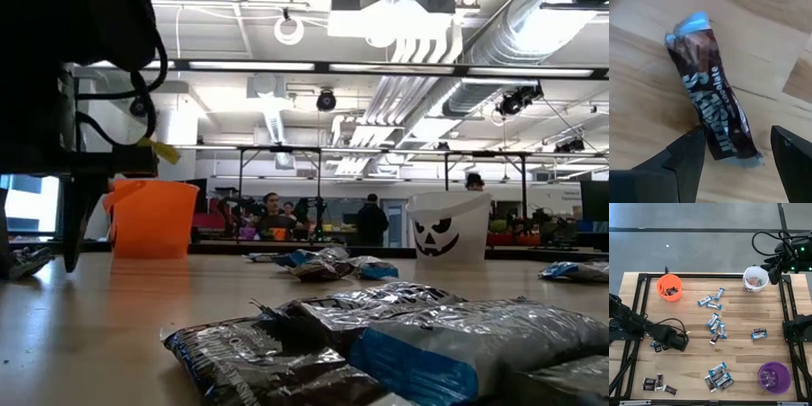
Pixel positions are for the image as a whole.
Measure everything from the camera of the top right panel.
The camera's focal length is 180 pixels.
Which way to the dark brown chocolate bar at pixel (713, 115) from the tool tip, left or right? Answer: Pretty sure it's left.
